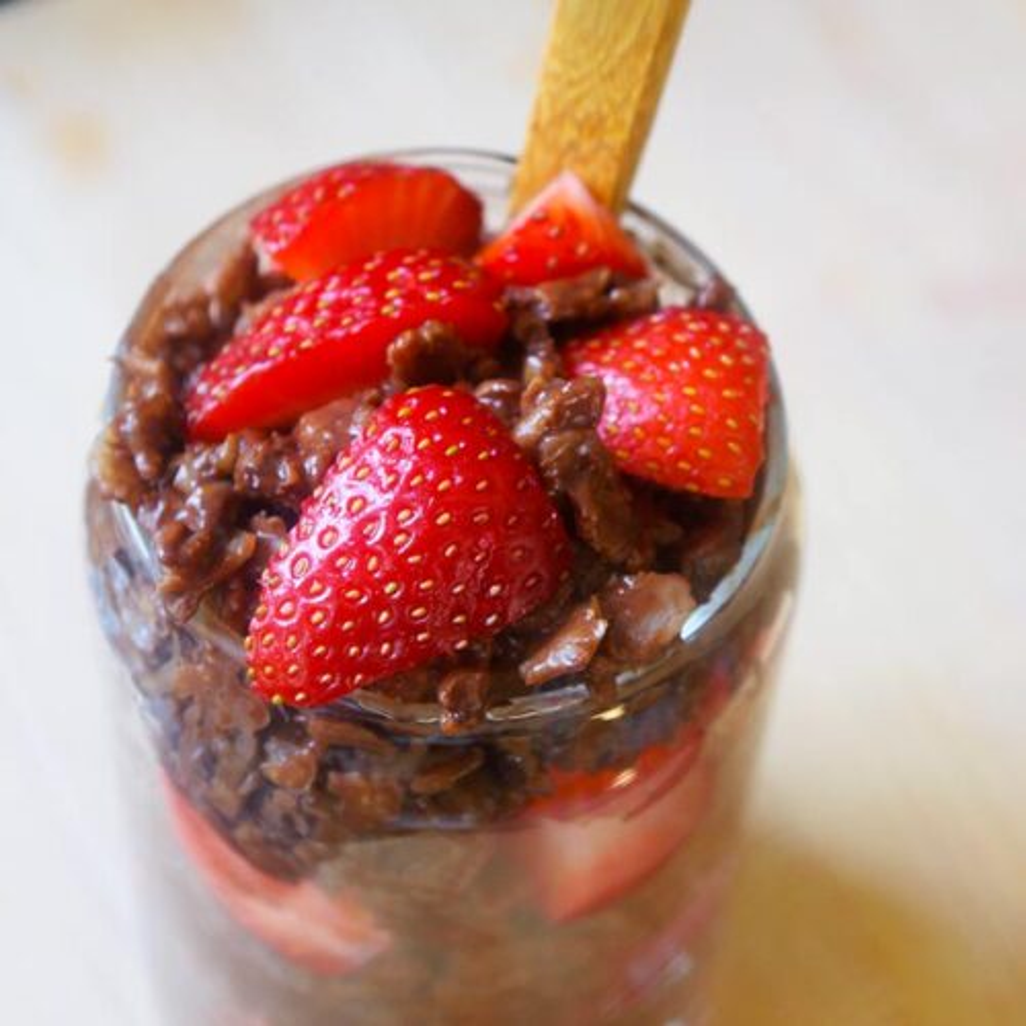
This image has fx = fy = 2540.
Q: How far away does the red strawberry at x=407, y=550 sit from the point where this was shot?
A: Approx. 24.7 centimetres
Q: In this picture, how far from the camera is the jar rim at x=698, y=616?
A: Approx. 25.9 centimetres
Q: In three-dimensional space, how far apart are the red strawberry at x=407, y=550 and the jar rim at x=698, y=616?
A: Approx. 3.2 centimetres
Q: Can you tell how far the spot at x=618, y=871 is from the camera?
A: Approx. 28.3 centimetres
Q: What is the distance between the camera and the spot at x=419, y=214?
A: Approx. 29.2 centimetres
Q: Tell me if the spot at x=360, y=758 is nearer to the camera than 60 centimetres.
A: Yes
